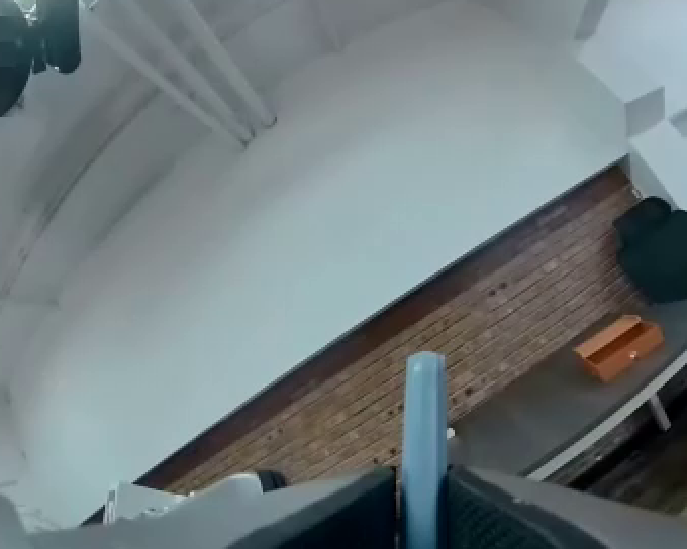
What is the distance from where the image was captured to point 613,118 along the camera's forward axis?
3.784 feet

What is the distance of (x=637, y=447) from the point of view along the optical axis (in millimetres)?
927

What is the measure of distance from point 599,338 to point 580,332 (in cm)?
49.8

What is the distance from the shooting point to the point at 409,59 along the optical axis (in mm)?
1675

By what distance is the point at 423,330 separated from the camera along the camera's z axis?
1.435m

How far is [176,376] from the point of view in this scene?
166.1cm

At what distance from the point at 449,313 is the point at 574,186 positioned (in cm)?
93.8

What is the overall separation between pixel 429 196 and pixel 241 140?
1.175 m

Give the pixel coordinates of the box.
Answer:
(617, 346)

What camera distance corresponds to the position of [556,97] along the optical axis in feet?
4.444

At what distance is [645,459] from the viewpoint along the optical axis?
82.2 cm

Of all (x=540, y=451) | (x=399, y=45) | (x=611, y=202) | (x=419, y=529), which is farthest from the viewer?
(x=399, y=45)

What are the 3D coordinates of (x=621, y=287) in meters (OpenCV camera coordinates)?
(1.407, 0.019, 1.153)

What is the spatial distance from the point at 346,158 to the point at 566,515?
1.703 metres

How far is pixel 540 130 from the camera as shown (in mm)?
1344

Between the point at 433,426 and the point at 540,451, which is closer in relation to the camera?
the point at 433,426

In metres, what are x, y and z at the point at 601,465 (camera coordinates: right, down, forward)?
(1.260, 0.951, 0.977)

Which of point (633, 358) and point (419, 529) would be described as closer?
point (419, 529)
